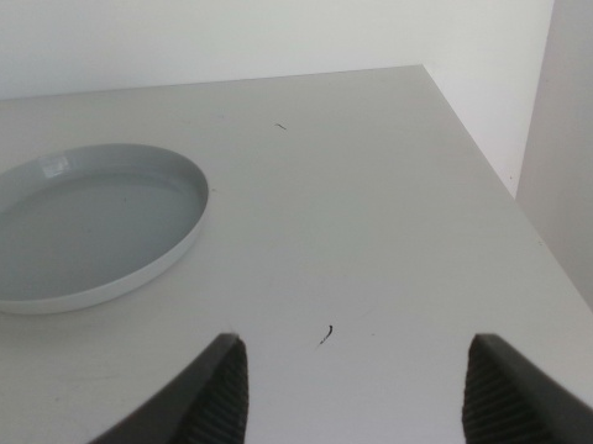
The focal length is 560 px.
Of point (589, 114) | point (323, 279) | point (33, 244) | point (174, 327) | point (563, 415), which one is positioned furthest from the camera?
point (589, 114)

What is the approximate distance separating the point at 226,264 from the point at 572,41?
444 millimetres

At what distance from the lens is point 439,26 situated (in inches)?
23.78

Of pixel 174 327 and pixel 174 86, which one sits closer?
pixel 174 327

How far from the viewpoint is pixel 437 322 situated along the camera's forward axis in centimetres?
32.6

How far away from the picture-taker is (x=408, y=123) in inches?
20.65

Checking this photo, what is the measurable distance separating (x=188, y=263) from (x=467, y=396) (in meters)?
0.291

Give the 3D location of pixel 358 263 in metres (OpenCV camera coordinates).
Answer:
(0.042, 0.028, 0.372)

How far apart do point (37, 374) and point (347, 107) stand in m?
0.367

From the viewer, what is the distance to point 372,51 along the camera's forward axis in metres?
0.616

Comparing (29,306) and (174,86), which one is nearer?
(29,306)

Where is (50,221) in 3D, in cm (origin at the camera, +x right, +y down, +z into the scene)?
(-18.3, 0.0, 43.0)

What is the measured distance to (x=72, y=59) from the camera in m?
0.605

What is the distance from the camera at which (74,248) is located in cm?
40.3

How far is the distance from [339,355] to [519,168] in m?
0.511

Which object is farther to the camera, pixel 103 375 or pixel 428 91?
pixel 428 91

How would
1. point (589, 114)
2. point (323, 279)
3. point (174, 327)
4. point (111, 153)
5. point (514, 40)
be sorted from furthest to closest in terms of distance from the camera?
point (514, 40), point (589, 114), point (111, 153), point (323, 279), point (174, 327)

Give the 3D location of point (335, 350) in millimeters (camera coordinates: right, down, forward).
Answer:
(22, 73, 316)

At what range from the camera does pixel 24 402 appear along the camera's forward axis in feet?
1.002

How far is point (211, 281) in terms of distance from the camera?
368mm

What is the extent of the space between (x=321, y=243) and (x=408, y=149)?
14.7 centimetres

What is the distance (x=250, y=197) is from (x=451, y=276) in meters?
0.170

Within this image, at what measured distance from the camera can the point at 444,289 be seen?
348 mm
